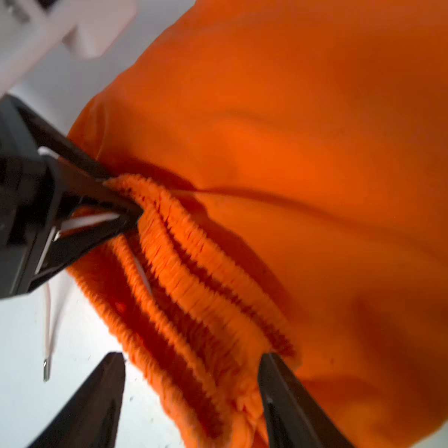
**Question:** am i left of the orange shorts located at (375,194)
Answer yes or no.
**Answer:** yes

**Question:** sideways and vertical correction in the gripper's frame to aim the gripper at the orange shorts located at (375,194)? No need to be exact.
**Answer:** right 0.10 meters, then up 0.04 meters

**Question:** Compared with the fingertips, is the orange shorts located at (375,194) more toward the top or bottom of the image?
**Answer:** top

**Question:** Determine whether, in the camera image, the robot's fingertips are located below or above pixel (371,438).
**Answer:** above

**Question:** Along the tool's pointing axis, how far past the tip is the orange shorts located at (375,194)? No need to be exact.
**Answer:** 0.07 meters

